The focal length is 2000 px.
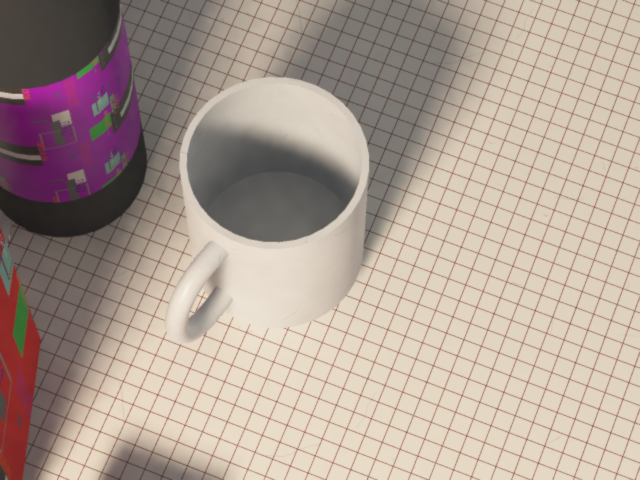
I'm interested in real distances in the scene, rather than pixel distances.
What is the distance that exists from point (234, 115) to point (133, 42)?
117 millimetres

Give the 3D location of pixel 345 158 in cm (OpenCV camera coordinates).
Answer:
(1.1, -3.6, 88.5)

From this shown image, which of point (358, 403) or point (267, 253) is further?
point (358, 403)

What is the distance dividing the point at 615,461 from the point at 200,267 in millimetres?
208

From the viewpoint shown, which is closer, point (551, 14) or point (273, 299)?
point (273, 299)

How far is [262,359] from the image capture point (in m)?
0.905

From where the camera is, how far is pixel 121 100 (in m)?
0.846

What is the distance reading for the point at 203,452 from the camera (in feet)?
2.915

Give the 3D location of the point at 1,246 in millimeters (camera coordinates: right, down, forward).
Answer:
(-126, 3, 791)

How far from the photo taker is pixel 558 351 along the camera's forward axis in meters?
0.908

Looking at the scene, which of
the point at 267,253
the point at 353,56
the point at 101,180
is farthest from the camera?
the point at 353,56

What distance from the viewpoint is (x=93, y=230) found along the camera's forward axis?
926 mm

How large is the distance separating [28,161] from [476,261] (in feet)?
0.702

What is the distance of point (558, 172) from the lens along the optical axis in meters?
0.942

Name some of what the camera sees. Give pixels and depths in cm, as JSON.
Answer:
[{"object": "mug", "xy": [270, 191], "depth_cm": 93.3}]

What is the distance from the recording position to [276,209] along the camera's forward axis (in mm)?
930

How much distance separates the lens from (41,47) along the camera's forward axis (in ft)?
2.494

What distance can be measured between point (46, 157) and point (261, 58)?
15.7 cm
